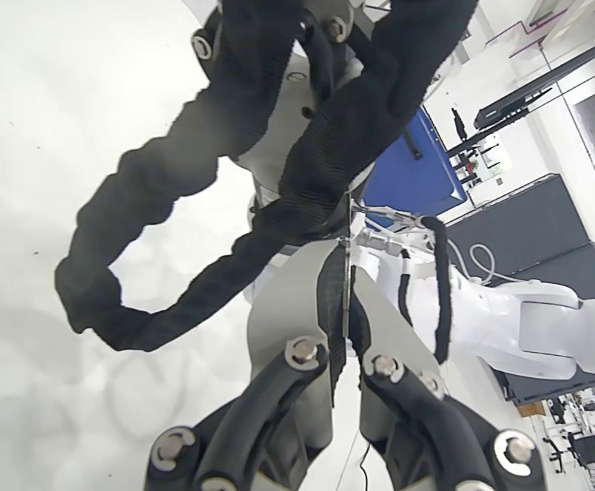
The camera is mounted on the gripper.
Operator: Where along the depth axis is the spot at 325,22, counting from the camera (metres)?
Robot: Approx. 0.129 metres.
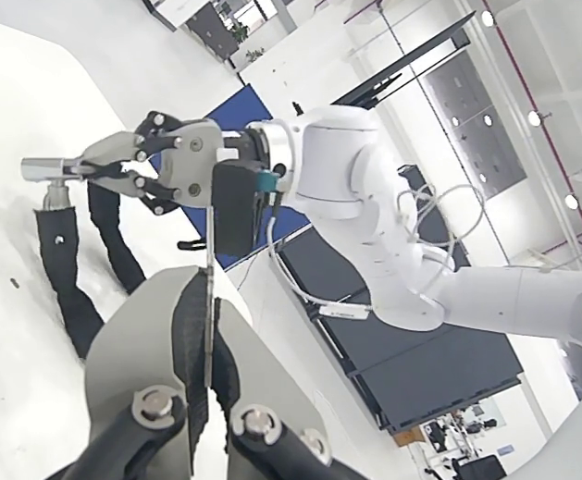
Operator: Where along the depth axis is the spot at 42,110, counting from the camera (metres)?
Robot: Approx. 0.539 metres.
